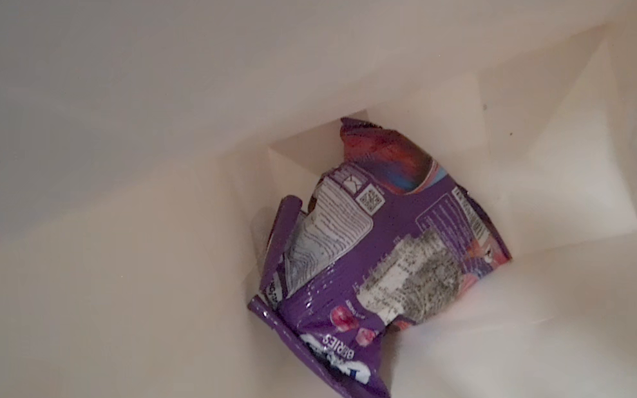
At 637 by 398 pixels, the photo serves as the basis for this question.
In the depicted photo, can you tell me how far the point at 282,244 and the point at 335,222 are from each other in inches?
1.26

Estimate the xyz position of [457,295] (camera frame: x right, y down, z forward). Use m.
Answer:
(0.083, 0.054, 0.249)

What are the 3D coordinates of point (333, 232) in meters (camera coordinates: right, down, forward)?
(0.009, 0.019, 0.245)

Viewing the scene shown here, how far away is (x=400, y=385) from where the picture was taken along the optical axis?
8.85 inches

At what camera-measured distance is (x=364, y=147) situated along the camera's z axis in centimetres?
26.8

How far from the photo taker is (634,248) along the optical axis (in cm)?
23.1

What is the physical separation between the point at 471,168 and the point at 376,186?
0.068 metres

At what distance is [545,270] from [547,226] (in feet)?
0.093

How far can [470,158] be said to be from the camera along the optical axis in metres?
0.274

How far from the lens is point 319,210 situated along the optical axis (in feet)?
0.826

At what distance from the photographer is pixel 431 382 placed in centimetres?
21.9

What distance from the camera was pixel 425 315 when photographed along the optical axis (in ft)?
0.796

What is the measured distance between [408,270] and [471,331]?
49mm

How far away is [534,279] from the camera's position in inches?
9.57

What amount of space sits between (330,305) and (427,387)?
0.066 meters

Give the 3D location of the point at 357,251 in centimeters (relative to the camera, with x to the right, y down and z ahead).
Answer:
(2.3, 2.8, 23.8)

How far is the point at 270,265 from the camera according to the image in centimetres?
24.6
